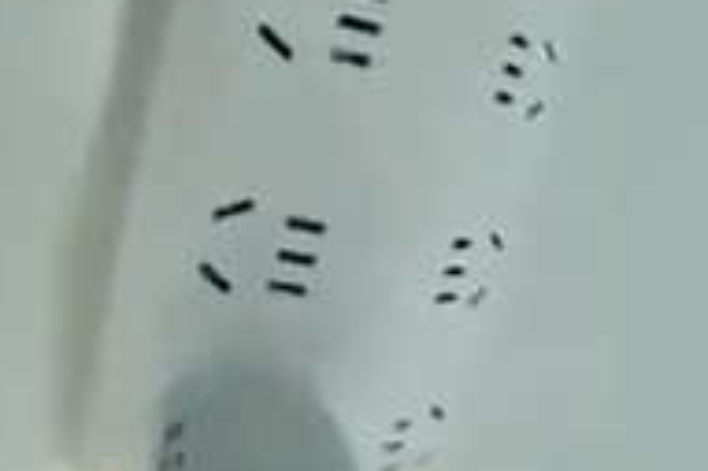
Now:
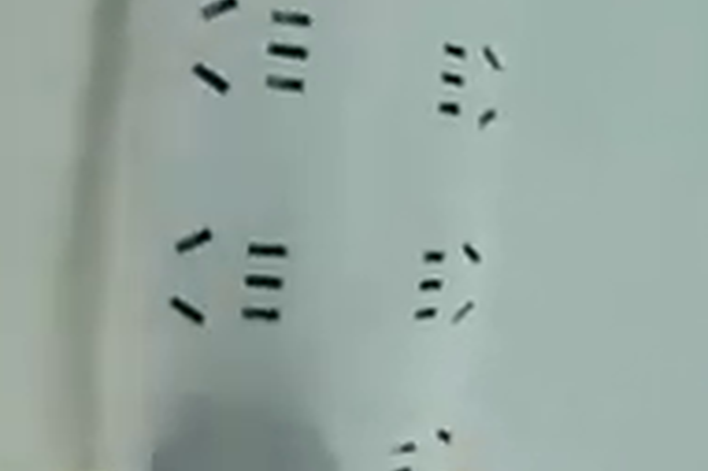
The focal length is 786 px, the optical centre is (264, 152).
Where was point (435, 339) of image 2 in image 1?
[450, 322]
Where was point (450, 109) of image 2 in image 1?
[504, 99]
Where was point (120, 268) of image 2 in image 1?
[138, 235]
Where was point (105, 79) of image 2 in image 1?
[151, 28]
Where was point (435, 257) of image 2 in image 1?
[462, 244]
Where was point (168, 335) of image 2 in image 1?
[192, 303]
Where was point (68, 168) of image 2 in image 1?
[103, 121]
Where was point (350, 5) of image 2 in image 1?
out of view
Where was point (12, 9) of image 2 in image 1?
out of view
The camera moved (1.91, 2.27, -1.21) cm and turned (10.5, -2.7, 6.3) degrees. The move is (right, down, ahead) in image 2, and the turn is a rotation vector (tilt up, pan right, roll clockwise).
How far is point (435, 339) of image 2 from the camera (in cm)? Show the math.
Match in image 1: (450, 322)
Lens distortion: too large to triangulate
Estimated depth ≈ 18.8 cm
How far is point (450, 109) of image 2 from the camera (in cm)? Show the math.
Match in image 1: (504, 99)
Lens distortion: too large to triangulate
Estimated depth ≈ 18.5 cm
